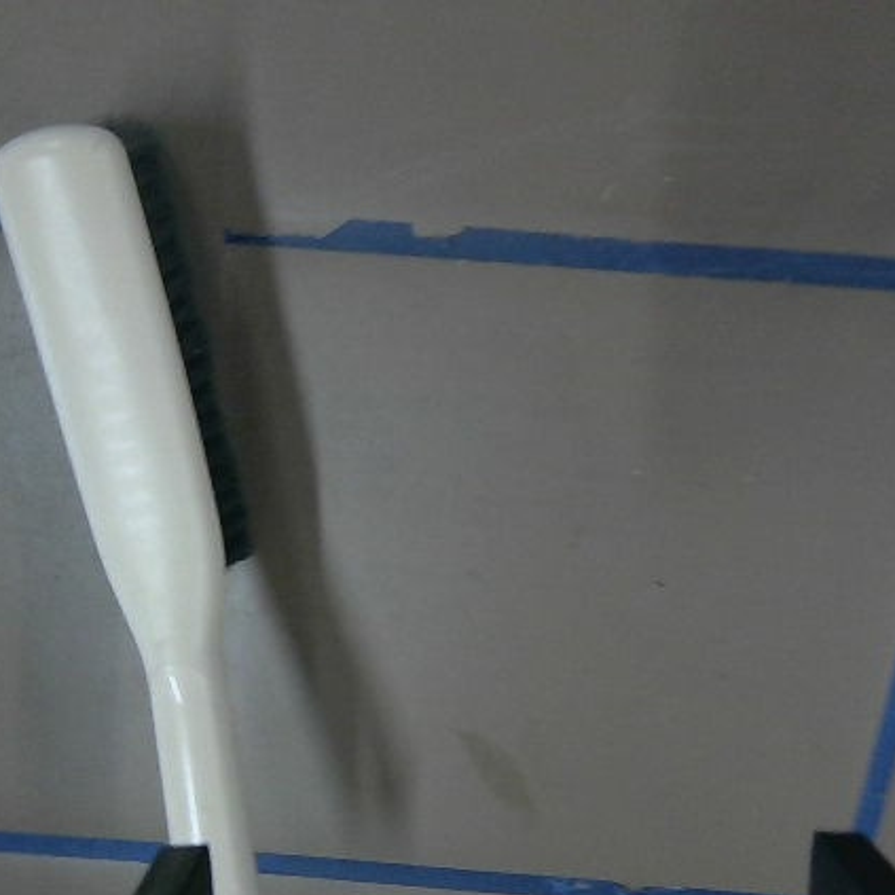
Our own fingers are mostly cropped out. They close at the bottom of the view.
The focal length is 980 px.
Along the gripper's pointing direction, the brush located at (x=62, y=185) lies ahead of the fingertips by 160mm.
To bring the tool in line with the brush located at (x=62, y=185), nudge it left.
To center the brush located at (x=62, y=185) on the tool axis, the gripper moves 127mm left and 141mm up.
